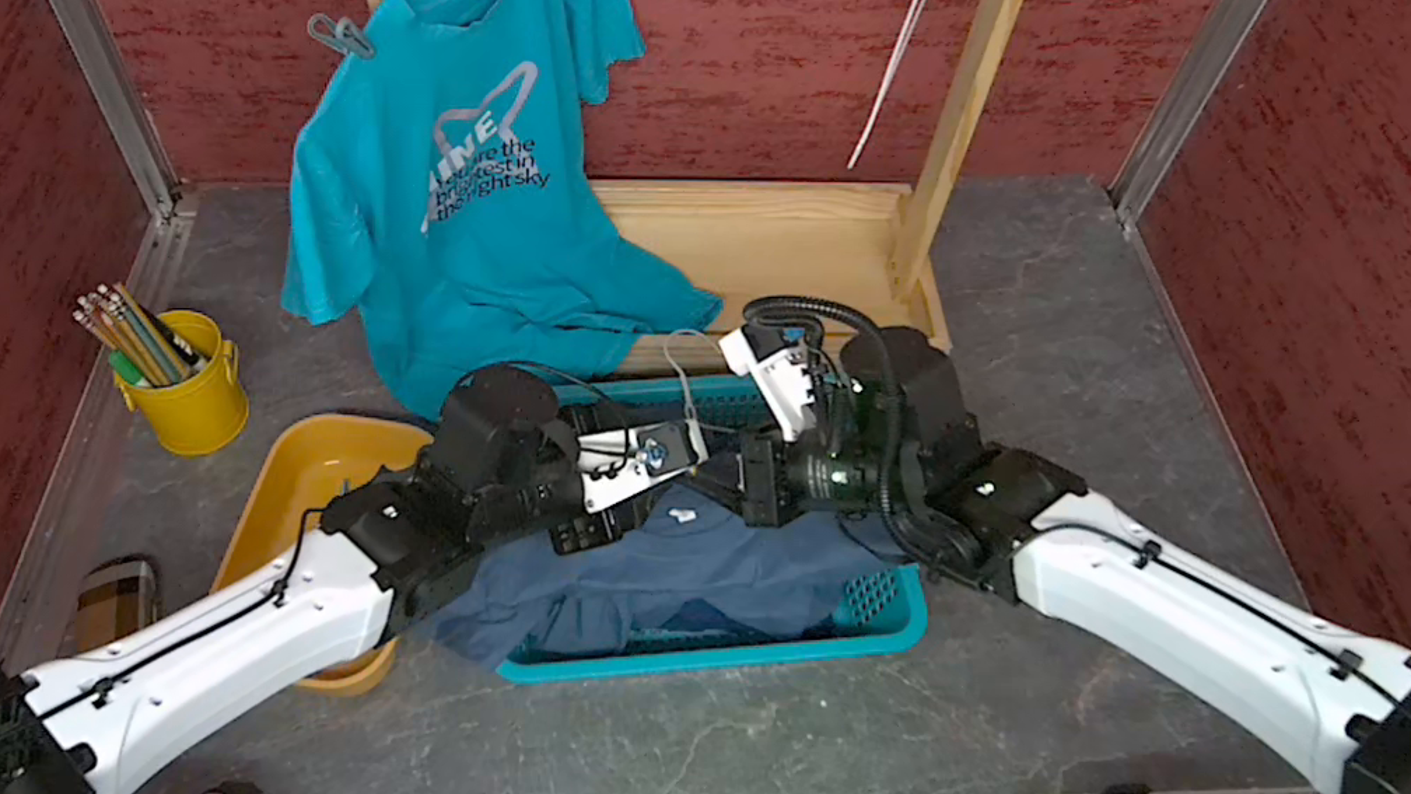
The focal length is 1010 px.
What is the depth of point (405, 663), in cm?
86.9
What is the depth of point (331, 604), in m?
0.541
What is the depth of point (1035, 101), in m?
1.164
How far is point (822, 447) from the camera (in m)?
0.700
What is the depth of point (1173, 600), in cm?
51.0
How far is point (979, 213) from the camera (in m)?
1.224
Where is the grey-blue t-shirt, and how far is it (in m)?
(508, 598), 0.788 m
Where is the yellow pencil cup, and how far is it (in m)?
(202, 411), 0.954 m
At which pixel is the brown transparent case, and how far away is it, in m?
(114, 597), 0.869 m
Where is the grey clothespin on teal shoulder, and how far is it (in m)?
(345, 37), 0.713 m
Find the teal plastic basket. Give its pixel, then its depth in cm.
(889, 607), 84.1 cm
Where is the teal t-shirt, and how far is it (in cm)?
(454, 193), 99.7 cm
